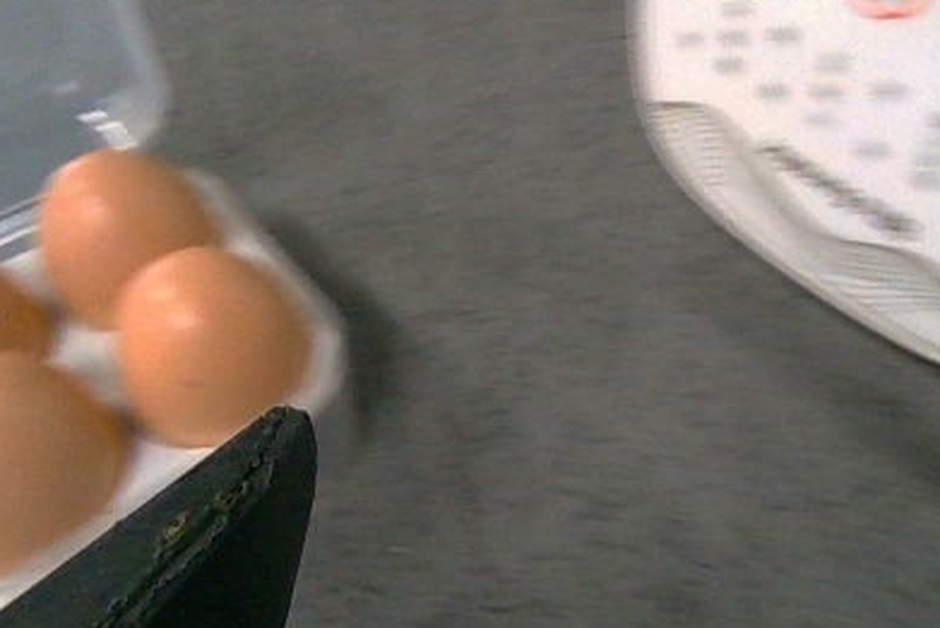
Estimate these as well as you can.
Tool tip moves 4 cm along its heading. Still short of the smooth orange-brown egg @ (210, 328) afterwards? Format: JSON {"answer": true}
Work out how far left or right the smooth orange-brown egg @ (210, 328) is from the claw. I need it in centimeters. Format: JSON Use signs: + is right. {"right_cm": -9.4}
